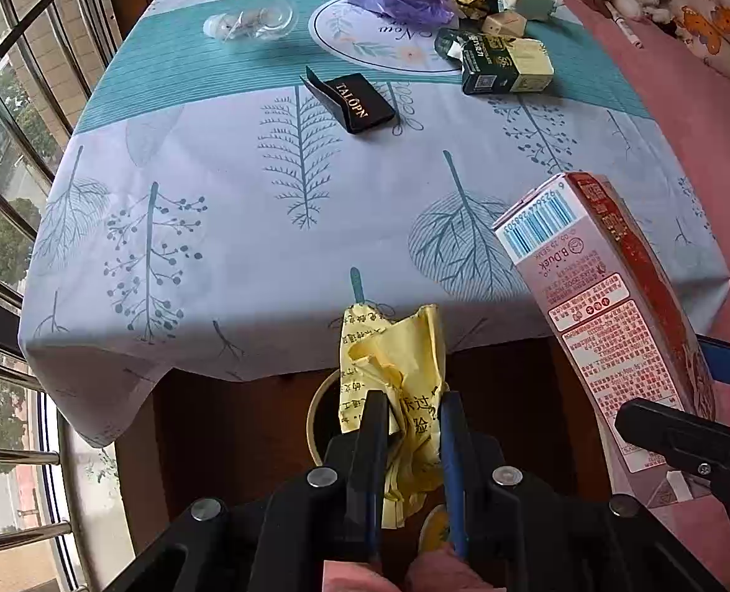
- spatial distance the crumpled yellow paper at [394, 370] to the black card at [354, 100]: 23.8 cm
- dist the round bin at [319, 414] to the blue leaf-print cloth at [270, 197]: 43.9 cm
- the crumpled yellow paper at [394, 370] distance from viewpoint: 11.8 cm
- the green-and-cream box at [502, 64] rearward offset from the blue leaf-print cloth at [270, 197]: 3.8 cm
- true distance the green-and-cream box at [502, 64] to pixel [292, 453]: 78.1 cm
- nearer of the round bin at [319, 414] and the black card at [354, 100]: the black card
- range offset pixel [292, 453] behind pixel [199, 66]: 47.0 cm
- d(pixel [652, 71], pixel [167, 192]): 112.9 cm
